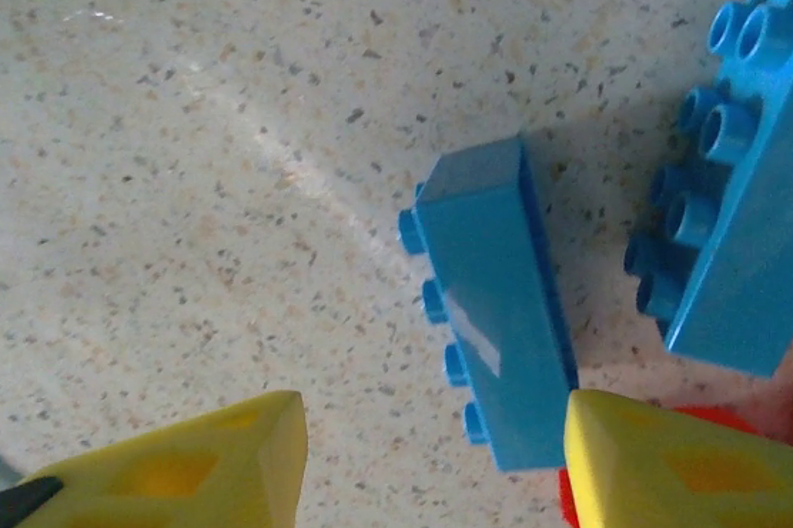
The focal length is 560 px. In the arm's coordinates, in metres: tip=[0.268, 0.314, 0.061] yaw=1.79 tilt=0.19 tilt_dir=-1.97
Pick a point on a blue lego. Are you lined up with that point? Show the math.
Blue lego: pixel (763, 203)
Going straight down, the gripper lands at: (447, 355)
Offset right in the picture ≈ 0.051 m
Offset up in the picture ≈ 0.034 m
Picture right, in the arm's axes = (cos(yaw), sin(yaw)) = (cos(1.79), sin(1.79)) = (-0.217, 0.976)
Picture up, in the arm's axes = (-sin(yaw), cos(yaw)) = (-0.976, -0.217)
Move = offset right × picture right + offset up × picture up = 0.051 × (-0.217, 0.976) + 0.034 × (-0.976, -0.217) = (-0.044, 0.042) m
Target = tip + move = (0.268, 0.314) + (-0.044, 0.042) = (0.224, 0.356) m
Length of the move = √((-0.044)² + 0.042²) = 0.061 m
Lined up (within 0.02 m)? 0.061 ≥ 0.02, so no
